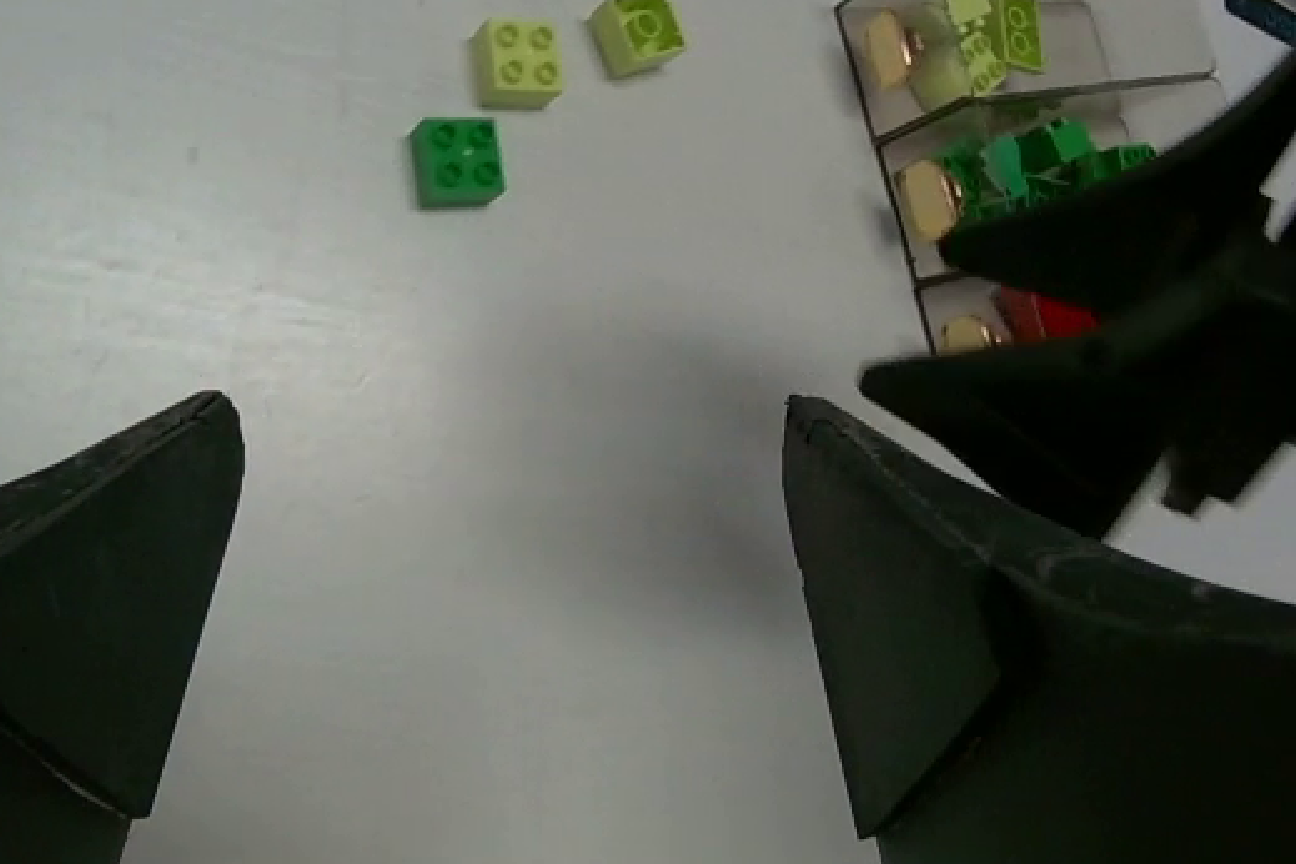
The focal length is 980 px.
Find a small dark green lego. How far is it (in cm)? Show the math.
Pixel: (458, 171)
Edge pixels: (454, 119), (459, 207)
Span in the image = sqrt((459 - 454)**2 + (207 - 119)**2) = 88 px
Physical span ~ 3.5 cm
Distance from the camera = focal length * physical span / span in the image = 980 * 3.5 / 88 = 39.0 cm
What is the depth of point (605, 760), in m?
0.39
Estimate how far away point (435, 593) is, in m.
0.38
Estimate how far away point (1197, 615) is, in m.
0.07
